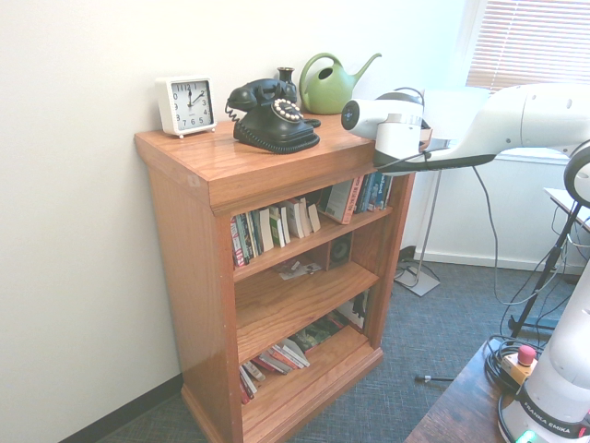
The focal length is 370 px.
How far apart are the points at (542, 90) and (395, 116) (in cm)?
26.7
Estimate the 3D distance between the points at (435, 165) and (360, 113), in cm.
20.2
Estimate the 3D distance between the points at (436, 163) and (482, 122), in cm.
11.6
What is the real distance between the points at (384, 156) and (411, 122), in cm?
9.0
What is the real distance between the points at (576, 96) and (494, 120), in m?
0.119
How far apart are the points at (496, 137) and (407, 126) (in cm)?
18.5
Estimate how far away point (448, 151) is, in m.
0.743
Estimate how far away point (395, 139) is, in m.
0.805
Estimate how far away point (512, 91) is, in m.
0.651
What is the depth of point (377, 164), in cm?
83.9
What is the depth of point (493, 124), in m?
0.666
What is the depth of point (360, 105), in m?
0.828
